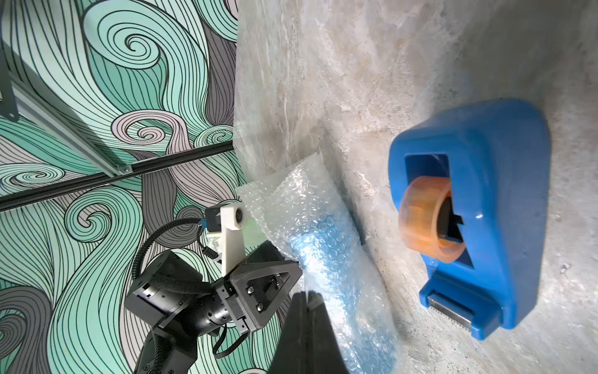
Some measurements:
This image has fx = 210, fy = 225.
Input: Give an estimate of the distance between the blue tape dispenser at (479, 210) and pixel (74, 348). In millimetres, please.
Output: 911 millimetres
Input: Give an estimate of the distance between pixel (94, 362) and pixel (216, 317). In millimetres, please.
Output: 597 millimetres
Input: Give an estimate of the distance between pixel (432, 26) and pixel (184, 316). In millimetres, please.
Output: 383 millimetres
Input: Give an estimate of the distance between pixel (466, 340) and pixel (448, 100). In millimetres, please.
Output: 173 millimetres
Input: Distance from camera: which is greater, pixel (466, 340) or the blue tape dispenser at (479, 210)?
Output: pixel (466, 340)
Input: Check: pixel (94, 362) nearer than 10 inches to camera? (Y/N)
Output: N
